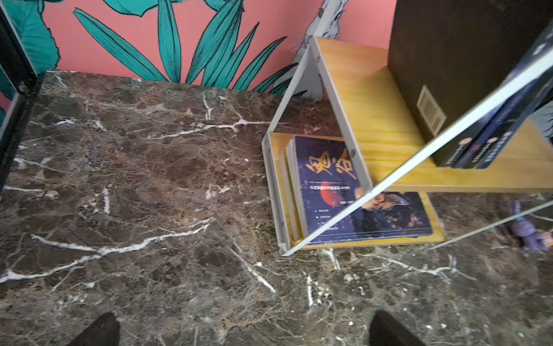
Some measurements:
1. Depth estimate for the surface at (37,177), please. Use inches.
12.6 in
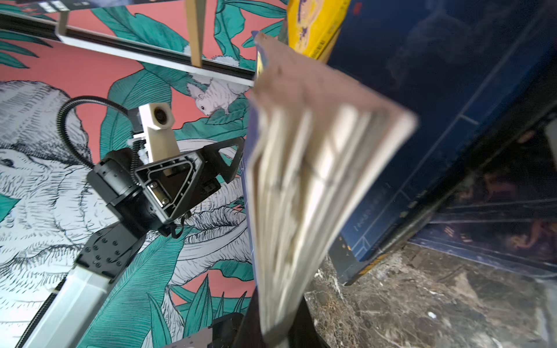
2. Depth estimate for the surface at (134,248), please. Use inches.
11.7 in
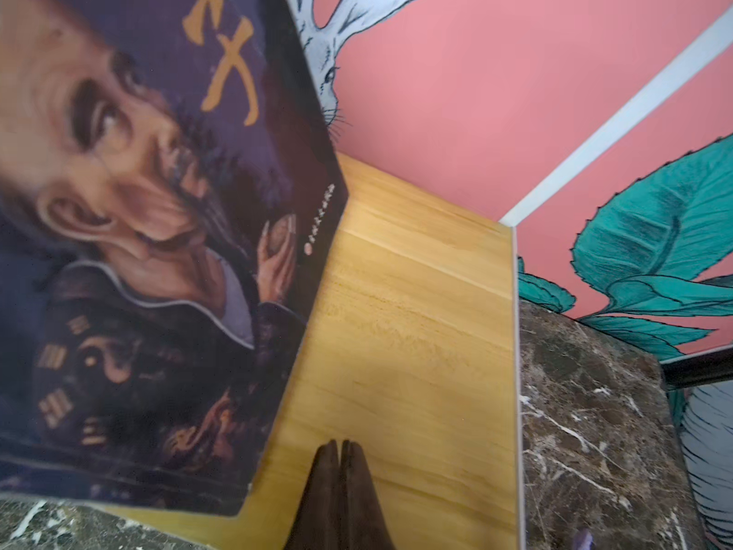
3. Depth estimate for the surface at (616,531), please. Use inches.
14.8 in
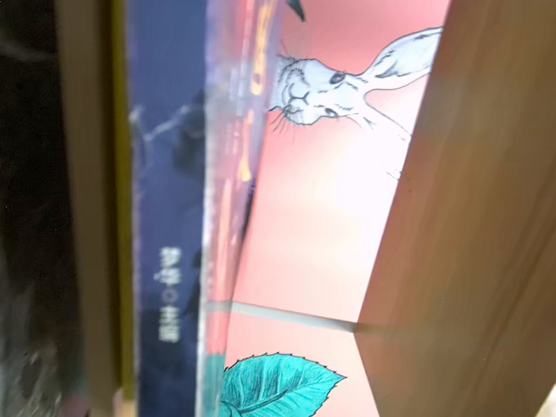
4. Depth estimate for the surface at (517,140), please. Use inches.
7.3 in
